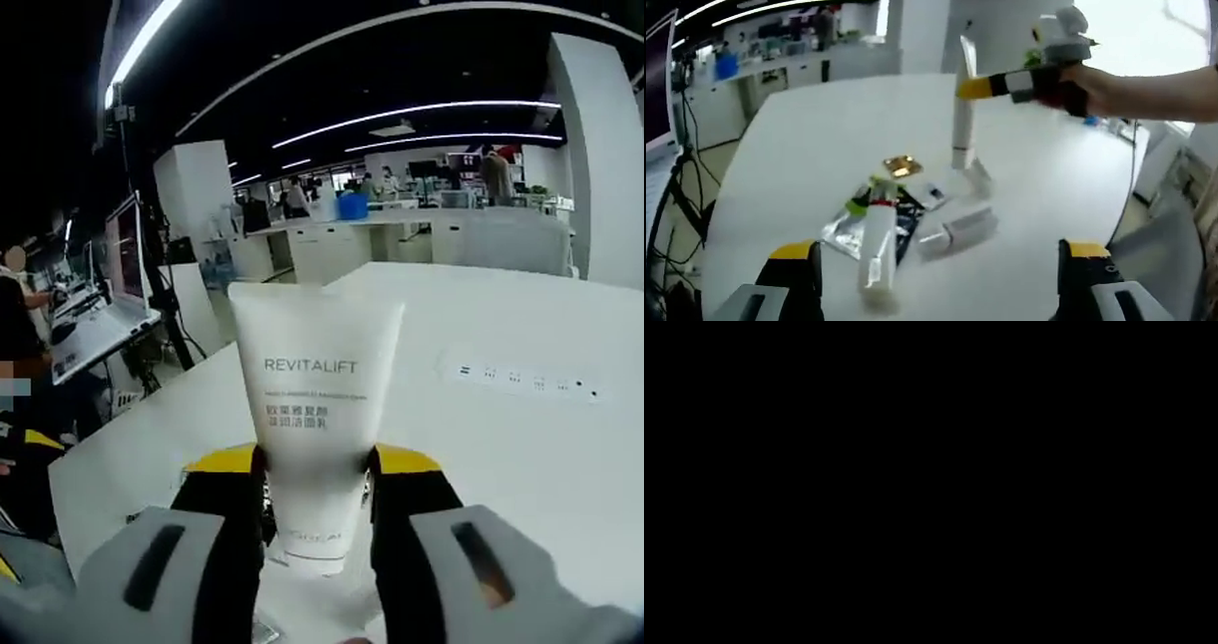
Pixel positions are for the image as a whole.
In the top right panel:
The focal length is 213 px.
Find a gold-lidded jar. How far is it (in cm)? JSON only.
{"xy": [902, 166], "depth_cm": 41.1}
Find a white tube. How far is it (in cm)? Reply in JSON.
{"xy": [875, 251], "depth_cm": 20.7}
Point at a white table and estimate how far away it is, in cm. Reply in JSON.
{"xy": [793, 136], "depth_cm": 46.9}
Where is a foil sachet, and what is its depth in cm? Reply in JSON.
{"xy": [843, 231], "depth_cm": 26.2}
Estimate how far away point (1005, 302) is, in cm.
19.4
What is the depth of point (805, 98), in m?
0.73
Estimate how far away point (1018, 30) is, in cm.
228.6
